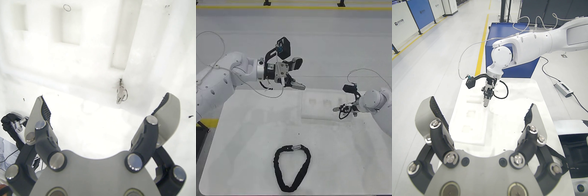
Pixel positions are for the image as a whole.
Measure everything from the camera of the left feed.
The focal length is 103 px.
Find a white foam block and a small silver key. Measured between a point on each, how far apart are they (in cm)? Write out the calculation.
White foam block: at (86, 62), depth ≈ 15.8 cm
Small silver key: at (121, 91), depth ≈ 14.6 cm
Offset across the image ≈ 6.8 cm
Depth offset = 15.8 - 14.6 = 1.2 cm
Distance = √(offset across the image² + depth offset²) = √(6.8² + 1.2²) = 6.9 cm
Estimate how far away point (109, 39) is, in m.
0.14
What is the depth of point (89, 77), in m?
0.16
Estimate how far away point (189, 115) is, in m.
0.17
